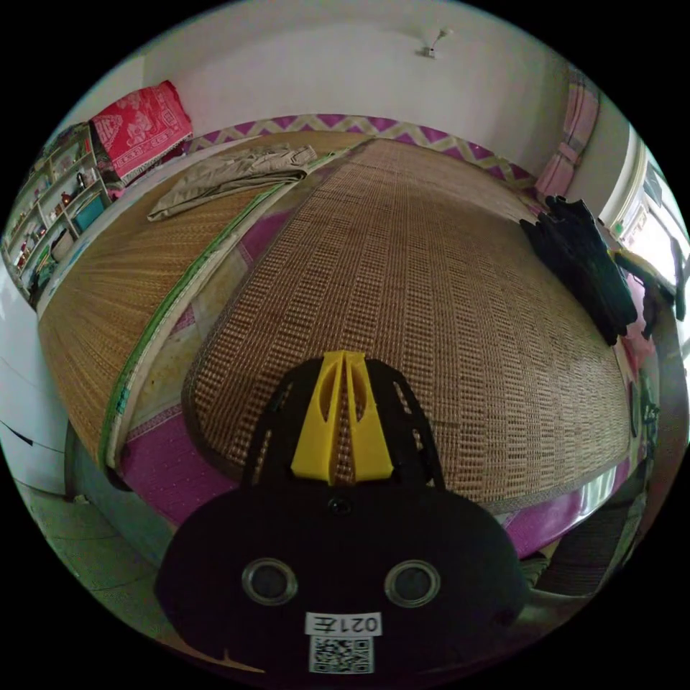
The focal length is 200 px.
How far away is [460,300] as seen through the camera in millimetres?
280

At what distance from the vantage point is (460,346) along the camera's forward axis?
9.51 inches

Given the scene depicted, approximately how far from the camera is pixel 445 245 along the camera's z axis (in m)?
0.35

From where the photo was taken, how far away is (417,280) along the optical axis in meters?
0.29

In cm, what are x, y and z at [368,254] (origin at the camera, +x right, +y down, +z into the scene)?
(3.1, -15.8, 30.7)

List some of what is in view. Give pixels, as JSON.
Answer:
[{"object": "red cloth", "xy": [140, 126]}, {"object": "jeans", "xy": [582, 266]}]

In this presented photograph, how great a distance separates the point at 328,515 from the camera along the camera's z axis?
0.146ft

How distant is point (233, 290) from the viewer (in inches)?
10.59

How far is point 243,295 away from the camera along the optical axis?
250 millimetres

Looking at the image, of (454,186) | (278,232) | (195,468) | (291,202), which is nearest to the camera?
(195,468)

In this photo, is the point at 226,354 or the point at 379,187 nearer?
the point at 226,354

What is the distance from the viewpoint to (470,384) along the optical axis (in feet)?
0.71

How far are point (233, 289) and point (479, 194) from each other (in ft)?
3.32

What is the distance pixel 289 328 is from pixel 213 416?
130mm

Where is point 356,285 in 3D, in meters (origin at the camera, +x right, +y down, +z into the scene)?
(0.011, -0.091, 0.272)

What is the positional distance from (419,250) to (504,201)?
935 mm

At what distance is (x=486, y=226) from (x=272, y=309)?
613mm

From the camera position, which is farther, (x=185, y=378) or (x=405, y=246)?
(x=405, y=246)
